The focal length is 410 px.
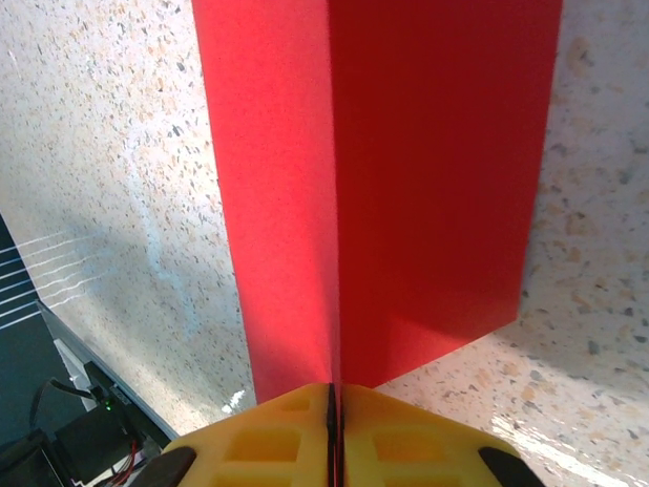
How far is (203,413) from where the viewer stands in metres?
0.279

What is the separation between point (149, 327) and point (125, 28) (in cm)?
19.7

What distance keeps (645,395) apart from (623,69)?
0.062 metres

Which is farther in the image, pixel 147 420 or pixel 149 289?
pixel 147 420

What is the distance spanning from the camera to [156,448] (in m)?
0.401

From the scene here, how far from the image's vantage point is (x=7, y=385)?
0.639 metres

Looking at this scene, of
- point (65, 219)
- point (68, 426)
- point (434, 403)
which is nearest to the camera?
point (434, 403)

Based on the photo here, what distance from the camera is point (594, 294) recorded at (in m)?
0.080

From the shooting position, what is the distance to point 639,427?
0.273 ft

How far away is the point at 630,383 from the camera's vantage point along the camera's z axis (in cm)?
8.1

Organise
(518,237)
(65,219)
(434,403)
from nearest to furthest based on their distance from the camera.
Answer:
(518,237)
(434,403)
(65,219)

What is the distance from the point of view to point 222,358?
220 mm

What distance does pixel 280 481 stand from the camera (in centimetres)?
5.6

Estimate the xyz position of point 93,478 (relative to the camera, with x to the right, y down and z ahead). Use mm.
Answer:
(-233, 237, 409)

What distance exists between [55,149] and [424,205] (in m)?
0.298

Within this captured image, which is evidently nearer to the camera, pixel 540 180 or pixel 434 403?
pixel 540 180

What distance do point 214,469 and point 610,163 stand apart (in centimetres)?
8.1

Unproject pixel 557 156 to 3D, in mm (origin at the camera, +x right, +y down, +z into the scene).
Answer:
(43, -16, 76)

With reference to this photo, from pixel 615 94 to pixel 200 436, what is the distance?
8.8 cm

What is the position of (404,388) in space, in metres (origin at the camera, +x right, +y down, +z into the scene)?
(0.025, 0.046, 0.128)

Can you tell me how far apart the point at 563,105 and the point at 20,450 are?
0.479 meters

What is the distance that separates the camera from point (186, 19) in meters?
0.134

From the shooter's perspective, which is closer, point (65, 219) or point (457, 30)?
point (457, 30)
